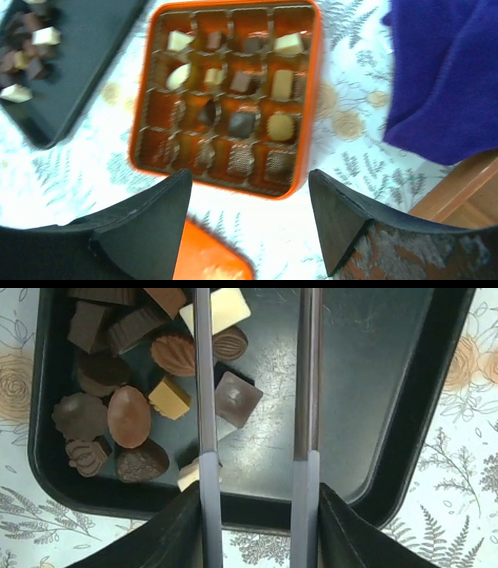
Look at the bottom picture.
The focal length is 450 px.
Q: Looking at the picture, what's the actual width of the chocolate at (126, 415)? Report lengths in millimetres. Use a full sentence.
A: The real-world width of the chocolate at (126, 415) is close to 25 millimetres.
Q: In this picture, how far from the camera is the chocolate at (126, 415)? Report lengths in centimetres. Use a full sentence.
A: From the lens, the chocolate at (126, 415) is about 26.6 centimetres away.
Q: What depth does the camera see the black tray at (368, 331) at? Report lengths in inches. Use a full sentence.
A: The estimated depth of the black tray at (368, 331) from the camera is 11.5 inches.
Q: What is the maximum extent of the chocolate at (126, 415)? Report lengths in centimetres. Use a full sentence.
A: The longest side of the chocolate at (126, 415) is approximately 3.7 centimetres.
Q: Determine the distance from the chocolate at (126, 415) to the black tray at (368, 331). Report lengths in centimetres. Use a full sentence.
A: The distance separating the chocolate at (126, 415) and the black tray at (368, 331) is roughly 15.9 centimetres.
